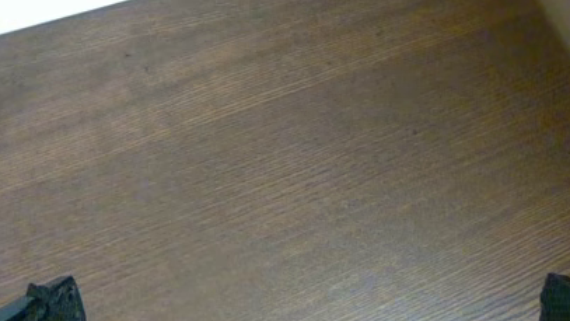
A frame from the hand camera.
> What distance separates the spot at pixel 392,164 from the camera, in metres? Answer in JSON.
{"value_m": 0.429}
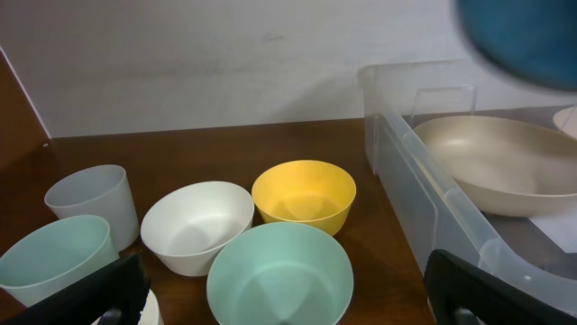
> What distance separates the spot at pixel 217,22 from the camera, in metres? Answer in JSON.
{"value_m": 0.523}
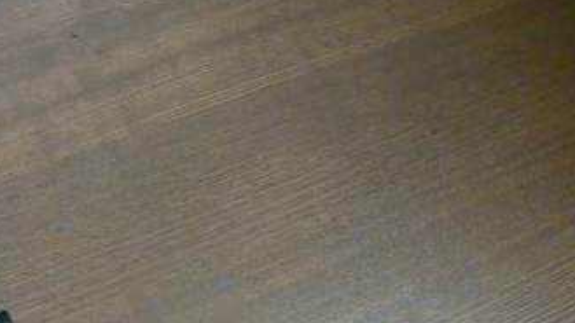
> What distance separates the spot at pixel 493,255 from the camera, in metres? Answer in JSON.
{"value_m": 0.422}
